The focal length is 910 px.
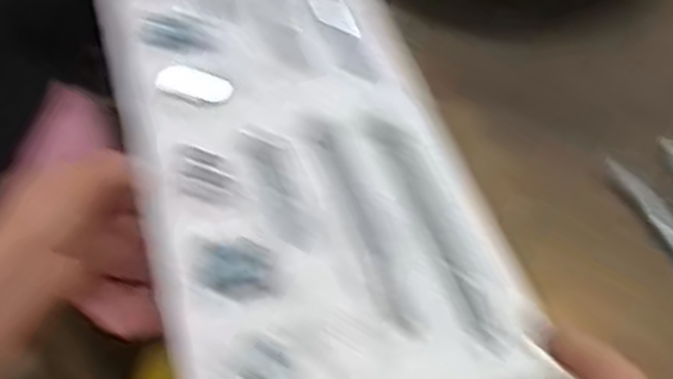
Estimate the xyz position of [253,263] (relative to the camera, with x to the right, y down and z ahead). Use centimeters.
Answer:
(-4.8, 4.2, 51.7)

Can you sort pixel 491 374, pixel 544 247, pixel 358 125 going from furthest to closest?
pixel 358 125, pixel 544 247, pixel 491 374

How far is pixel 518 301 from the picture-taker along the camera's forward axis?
511 mm

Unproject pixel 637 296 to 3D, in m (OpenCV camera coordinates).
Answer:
(0.161, 0.057, 0.511)

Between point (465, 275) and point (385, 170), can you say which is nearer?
point (465, 275)

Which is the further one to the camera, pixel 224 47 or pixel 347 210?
pixel 224 47

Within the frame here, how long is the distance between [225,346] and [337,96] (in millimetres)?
212

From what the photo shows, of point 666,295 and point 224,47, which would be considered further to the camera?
point 224,47

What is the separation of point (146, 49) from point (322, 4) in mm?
141

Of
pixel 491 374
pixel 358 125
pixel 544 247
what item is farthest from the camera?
pixel 358 125

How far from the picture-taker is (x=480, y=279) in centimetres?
51.7

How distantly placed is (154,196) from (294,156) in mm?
95

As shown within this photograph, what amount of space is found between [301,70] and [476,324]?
238 mm

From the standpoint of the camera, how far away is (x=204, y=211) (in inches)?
21.24

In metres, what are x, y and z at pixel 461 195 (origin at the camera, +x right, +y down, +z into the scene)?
(0.074, 0.003, 0.554)

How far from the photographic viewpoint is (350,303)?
505mm

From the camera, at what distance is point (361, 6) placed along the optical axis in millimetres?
687

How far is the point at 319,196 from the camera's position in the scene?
554 millimetres

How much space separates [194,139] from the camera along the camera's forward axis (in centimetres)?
58.2

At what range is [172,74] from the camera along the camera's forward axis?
2.046ft

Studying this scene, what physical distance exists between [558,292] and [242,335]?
175mm

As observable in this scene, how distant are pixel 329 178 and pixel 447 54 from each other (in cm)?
16.0

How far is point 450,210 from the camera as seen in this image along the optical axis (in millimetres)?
546
